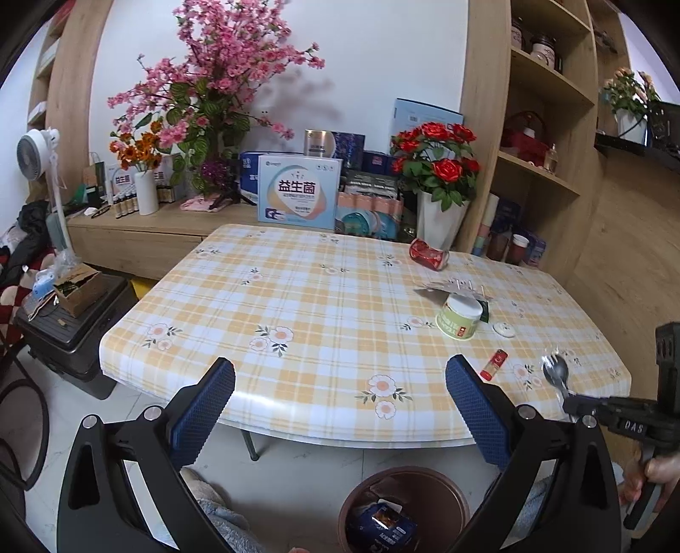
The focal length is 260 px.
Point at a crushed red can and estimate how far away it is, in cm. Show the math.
Pixel: (435, 260)
Opposite edges: (409, 247), (447, 263)
Size in pixels = sqrt((447 - 409)**2 + (263 - 247)**2) = 41 px
Real size ~ 10.6 cm
Depth = focal length * real size / size in pixels = 260 * 10.6 / 41 = 67.2 cm
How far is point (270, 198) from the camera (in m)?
0.838
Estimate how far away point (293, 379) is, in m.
0.332
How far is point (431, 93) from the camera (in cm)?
81.5
